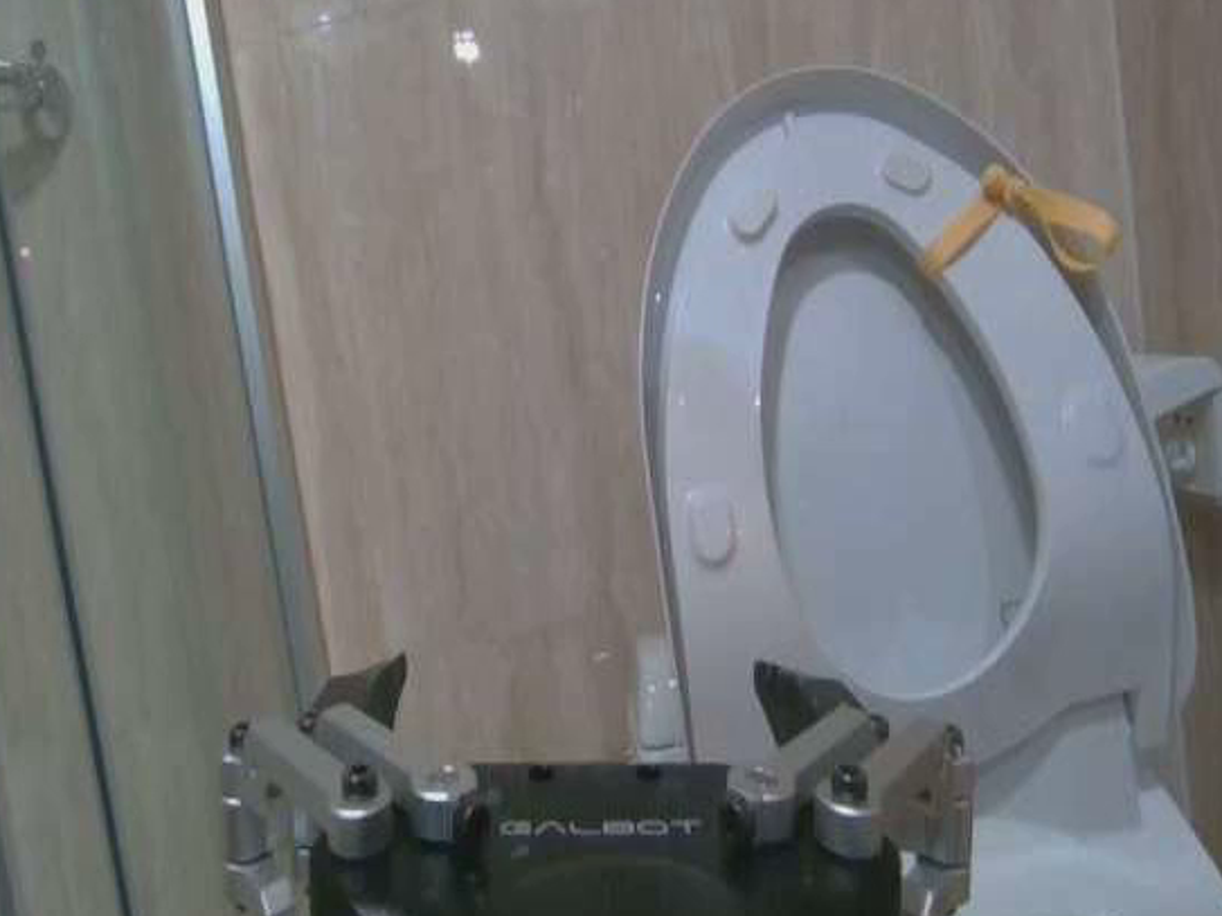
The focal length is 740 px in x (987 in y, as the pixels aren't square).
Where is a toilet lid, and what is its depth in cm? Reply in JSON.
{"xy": [914, 498], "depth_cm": 60.0}
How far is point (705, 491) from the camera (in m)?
0.554
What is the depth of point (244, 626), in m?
0.784
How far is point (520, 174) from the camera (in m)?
0.848
